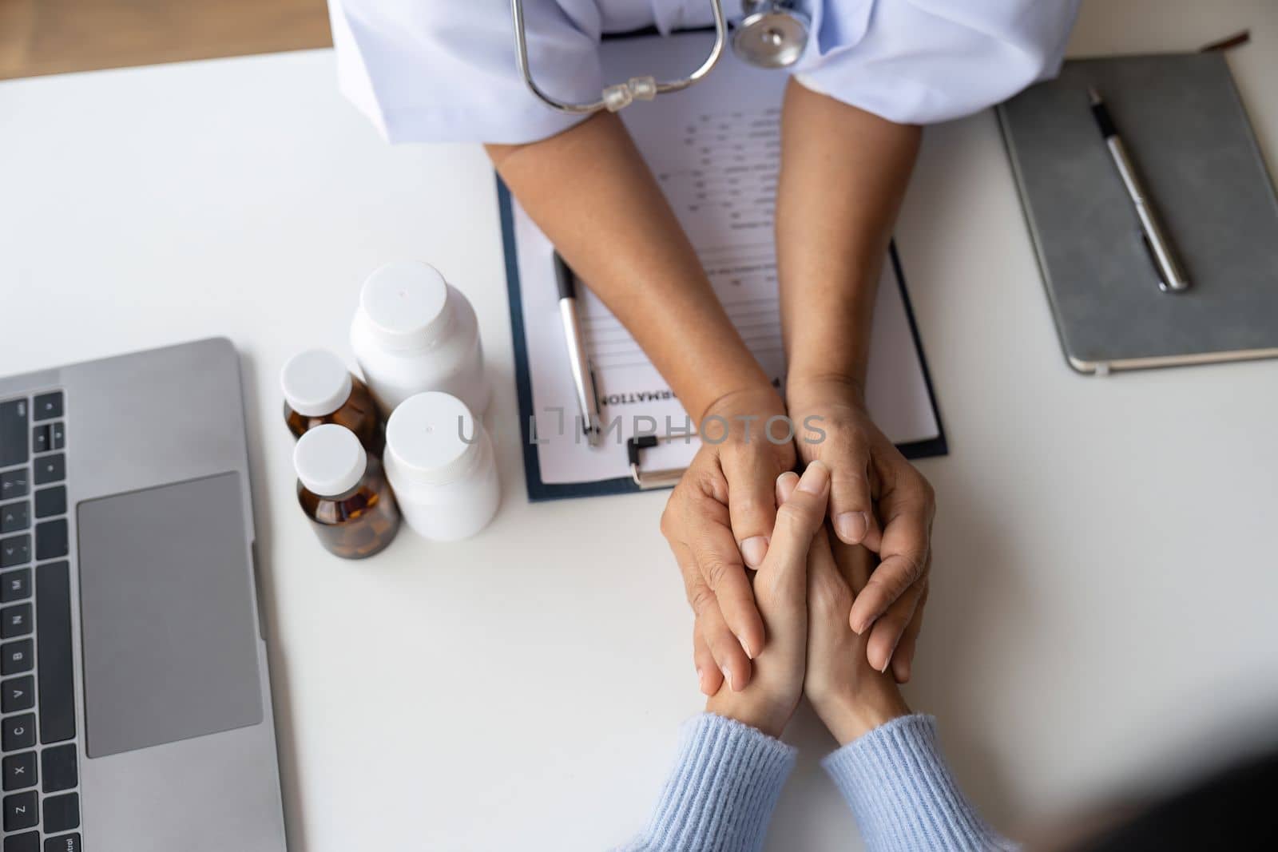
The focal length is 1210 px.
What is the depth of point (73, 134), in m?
0.740
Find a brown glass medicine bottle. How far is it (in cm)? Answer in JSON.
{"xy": [344, 493], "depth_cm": 57.6}
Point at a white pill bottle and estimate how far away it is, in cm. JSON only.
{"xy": [417, 338], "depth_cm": 57.3}
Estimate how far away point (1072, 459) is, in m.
0.686
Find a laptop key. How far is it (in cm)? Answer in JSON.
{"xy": [54, 651], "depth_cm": 60.5}
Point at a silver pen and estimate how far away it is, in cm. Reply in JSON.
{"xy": [1141, 204], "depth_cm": 73.1}
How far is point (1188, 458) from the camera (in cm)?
68.7
